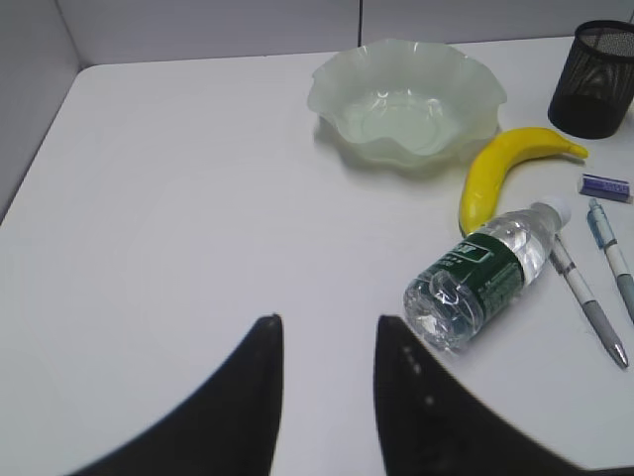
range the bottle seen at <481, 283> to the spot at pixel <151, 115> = 44.6 centimetres.
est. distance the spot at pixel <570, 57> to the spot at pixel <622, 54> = 5.6 centimetres.
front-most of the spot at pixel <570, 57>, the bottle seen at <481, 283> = The bottle seen at <481, 283>.
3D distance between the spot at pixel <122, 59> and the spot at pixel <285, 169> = 32.8 centimetres.
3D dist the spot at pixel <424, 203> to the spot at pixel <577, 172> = 17.1 centimetres.
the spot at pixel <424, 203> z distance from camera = 49.0 centimetres.
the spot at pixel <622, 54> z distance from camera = 52.3 centimetres.
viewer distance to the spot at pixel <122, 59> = 68.2 centimetres.
